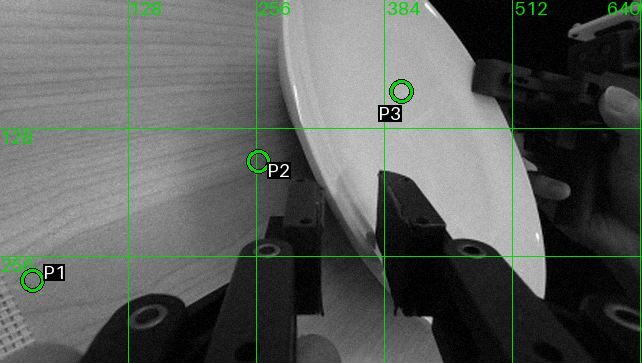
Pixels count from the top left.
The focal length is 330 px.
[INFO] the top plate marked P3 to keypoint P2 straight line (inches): 4
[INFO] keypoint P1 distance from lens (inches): 3
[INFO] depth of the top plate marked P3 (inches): 8
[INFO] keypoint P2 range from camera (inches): 6
